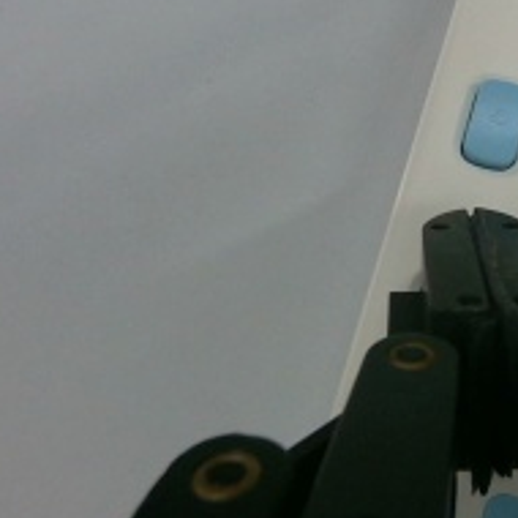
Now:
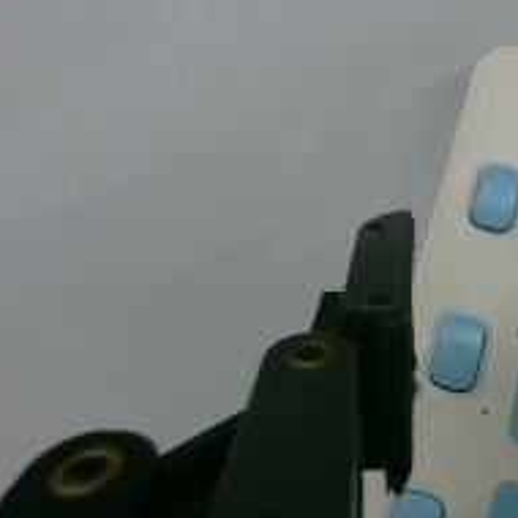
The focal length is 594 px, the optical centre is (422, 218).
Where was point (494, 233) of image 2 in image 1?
[493, 170]
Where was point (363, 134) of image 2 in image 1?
[328, 41]
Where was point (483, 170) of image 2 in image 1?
[480, 88]
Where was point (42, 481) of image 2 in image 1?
on the gripper
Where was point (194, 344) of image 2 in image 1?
[115, 301]
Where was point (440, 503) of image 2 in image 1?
out of view
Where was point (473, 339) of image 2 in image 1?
hidden
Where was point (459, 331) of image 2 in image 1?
hidden
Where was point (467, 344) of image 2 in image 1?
hidden
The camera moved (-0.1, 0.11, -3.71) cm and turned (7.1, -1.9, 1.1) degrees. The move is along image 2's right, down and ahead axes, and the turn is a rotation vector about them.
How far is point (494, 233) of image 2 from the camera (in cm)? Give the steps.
Match in image 1: (493, 170)
Lens distortion: small
Corrected for the turn = (493, 170) rotated by (-7.1, 1.9, -1.1) degrees = (513, 242)
Shift in x = 513 - 494 = 19 px
Pixels from centre = 513 - 422 = 91 px
Depth = (focal length * move right - pixels from centre * move ahead) / shift = (594 * (-0.1) - 91 * (-3.71)) / 19 = (-59.4 - (-337.61)) / 19 = 278.21 / 19 = 14.6 cm
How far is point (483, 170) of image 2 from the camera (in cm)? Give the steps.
Match in image 1: (480, 88)
Lens distortion: small
Corrected for the turn = (480, 88) rotated by (-7.1, 1.9, -1.1) degrees = (497, 162)
Shift in x = 497 - 483 = 14 px
Pixels from centre = 497 - 422 = 75 px
Depth = (focal length * move right - pixels from centre * move ahead) / shift = (594 * (-0.1) - 75 * (-3.71)) / 14 = (-59.4 - (-278.25)) / 14 = 218.85 / 14 = 15.6 cm
